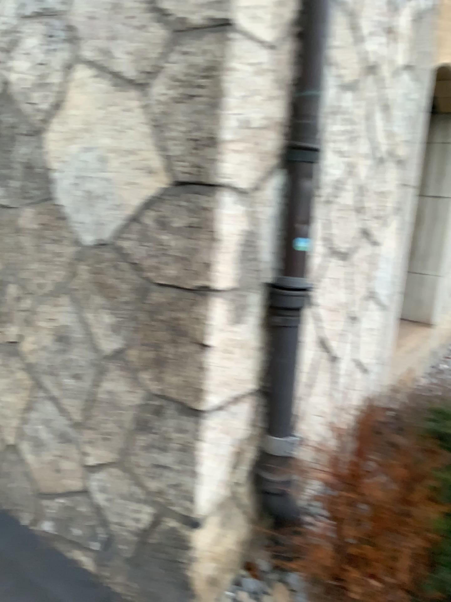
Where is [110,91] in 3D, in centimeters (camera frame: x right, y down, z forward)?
(-38, -68, 166)

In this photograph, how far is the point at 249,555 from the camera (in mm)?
1875

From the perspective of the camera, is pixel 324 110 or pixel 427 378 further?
pixel 427 378

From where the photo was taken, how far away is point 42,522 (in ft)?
7.18

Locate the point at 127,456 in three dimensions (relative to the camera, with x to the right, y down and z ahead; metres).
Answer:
(-0.36, 0.59, 1.82)

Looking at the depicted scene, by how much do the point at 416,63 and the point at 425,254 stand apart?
220 cm

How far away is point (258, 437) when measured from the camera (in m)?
1.80

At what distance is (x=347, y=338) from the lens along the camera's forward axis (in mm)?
2355

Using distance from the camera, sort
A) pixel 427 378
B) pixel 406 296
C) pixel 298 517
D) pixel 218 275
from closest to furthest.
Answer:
pixel 218 275 → pixel 298 517 → pixel 427 378 → pixel 406 296

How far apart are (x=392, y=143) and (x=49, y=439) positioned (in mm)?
2103

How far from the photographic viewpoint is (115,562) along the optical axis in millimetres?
1927

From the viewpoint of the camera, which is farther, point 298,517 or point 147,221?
point 298,517

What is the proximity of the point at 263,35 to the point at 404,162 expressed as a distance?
4.95 ft

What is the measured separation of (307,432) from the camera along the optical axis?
6.03ft

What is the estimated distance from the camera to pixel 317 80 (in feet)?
5.12

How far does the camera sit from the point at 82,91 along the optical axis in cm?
175

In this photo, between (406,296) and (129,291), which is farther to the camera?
(406,296)

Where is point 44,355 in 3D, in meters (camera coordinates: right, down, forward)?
(-0.75, 0.25, 2.06)

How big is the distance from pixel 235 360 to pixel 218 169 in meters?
0.59

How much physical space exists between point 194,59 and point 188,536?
1524 mm

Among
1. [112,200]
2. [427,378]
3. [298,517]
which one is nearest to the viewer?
[112,200]

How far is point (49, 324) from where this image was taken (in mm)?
2014

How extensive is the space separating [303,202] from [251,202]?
0.23 metres
